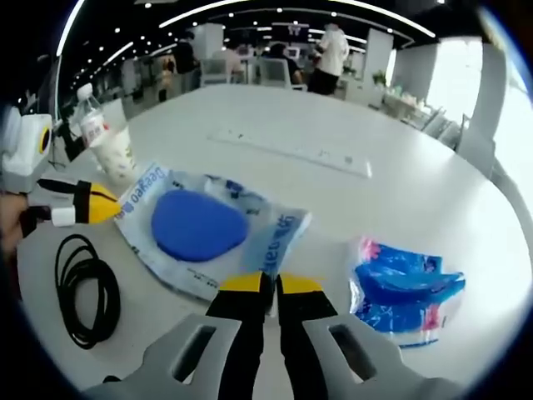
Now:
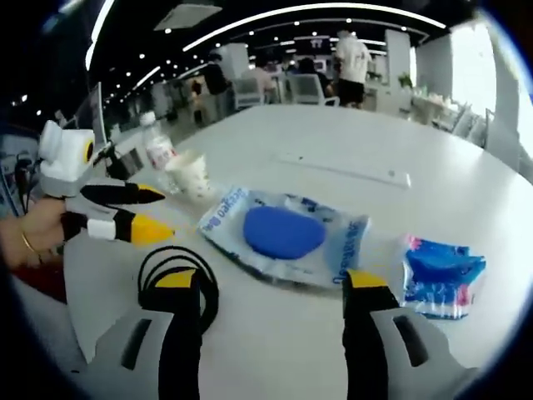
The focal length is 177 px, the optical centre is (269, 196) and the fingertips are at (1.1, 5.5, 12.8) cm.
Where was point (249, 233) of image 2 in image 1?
[156, 224]
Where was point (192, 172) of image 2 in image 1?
[113, 147]
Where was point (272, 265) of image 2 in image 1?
[173, 269]
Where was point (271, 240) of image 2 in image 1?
[178, 234]
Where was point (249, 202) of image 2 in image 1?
[167, 184]
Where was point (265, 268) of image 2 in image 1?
[163, 273]
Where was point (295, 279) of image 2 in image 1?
[195, 292]
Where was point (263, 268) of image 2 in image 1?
[161, 273]
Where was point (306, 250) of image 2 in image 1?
[220, 251]
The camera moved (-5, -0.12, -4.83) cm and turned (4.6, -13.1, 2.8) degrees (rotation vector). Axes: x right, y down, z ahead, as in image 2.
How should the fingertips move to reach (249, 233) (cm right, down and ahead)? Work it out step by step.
Same point in image 1: (156, 224)
Lens distortion: too large to triangulate
Depth ≈ 21.6 cm
Right of the camera = (x - centre x) × depth / focal length = (249 - 269) × 21.6 / 177 = -2.4 cm
Down from the camera = (y - centre y) × depth / focal length = (233 - 196) × 21.6 / 177 = 4.5 cm
From the fingertips = (right, down, depth) - fingertips = (-2.4, 4.5, 21.6) - (1.1, 5.5, 12.8) = (-3.5, -1.0, 8.8) cm
Between the fingers? no
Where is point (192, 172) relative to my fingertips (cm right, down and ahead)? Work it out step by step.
Same point in image 1: (113, 147)
Lens distortion: too large to triangulate
Depth ≈ 25.6 cm
Right of the camera ≈ -12.0 cm
Down from the camera ≈ -3.9 cm
From the fingertips = (right, down, depth) - fingertips = (-12.0, -3.9, 25.6) - (1.1, 5.5, 12.8) = (-13.1, -9.4, 12.8) cm
Between the fingers? no
